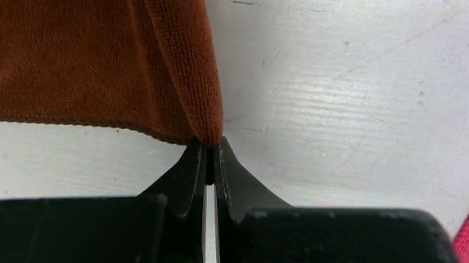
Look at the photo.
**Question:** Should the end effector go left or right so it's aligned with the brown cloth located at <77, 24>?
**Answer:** I'm going with left.

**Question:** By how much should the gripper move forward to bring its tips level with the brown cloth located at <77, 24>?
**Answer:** Looks like 50 millimeters.

